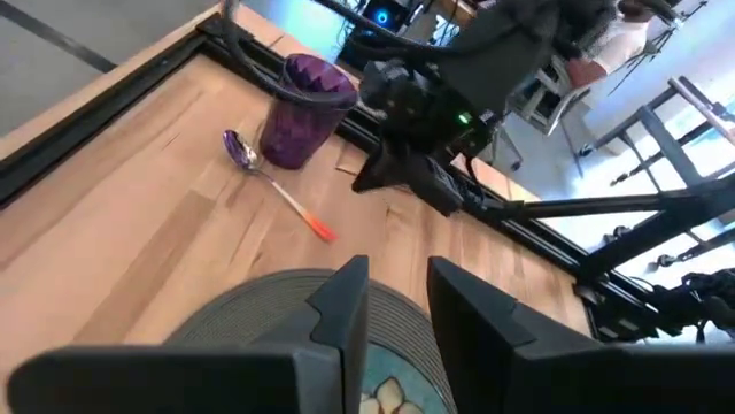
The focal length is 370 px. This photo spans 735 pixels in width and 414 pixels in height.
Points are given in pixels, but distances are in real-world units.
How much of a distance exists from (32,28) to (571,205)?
1913mm

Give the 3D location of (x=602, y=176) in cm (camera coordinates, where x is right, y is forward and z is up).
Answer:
(233.5, 371.2, 33.7)

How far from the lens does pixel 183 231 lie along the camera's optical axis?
0.345m

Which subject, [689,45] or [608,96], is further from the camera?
[608,96]

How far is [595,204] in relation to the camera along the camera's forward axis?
0.574 m

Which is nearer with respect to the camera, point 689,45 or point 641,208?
point 641,208

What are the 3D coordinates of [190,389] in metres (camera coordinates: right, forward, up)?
(-0.017, 0.034, -0.017)

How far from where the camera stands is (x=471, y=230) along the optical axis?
59.4 centimetres

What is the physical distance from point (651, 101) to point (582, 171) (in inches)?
35.32

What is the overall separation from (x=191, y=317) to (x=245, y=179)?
16.7 cm

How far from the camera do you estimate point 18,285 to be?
259 mm

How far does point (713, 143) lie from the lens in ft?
9.932

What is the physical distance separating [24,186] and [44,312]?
10.9cm

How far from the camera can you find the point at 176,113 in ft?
1.377

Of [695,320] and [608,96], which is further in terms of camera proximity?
[608,96]

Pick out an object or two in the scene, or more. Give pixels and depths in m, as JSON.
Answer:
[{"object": "spoon", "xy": [276, 189], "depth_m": 0.434}, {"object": "purple cup", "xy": [306, 109], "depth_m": 0.393}]

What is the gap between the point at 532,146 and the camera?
11.010 ft

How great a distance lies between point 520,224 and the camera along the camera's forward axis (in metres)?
0.656
